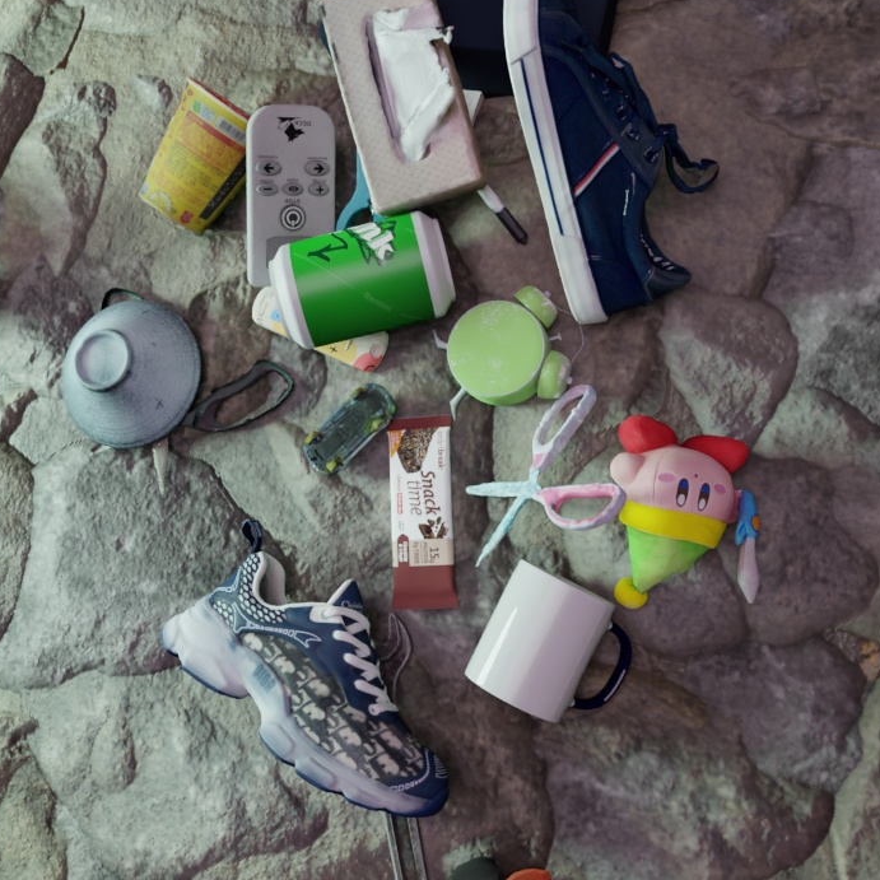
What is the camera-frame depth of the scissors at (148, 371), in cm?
104.7
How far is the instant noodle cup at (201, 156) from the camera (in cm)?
103.0
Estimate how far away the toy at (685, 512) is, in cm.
87.4
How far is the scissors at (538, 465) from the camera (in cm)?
89.0
